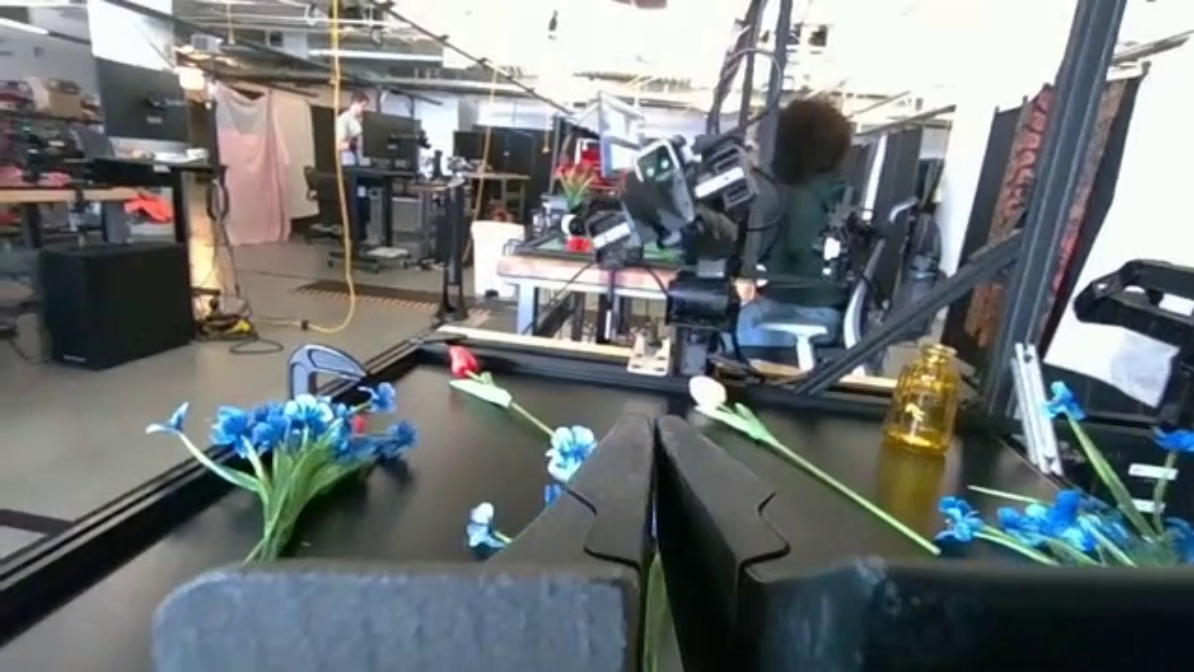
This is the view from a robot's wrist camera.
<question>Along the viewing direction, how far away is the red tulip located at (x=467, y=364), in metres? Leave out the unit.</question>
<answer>0.753</answer>
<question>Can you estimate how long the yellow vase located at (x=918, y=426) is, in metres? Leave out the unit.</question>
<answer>0.114</answer>
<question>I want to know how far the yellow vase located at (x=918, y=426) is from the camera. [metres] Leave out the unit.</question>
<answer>0.630</answer>
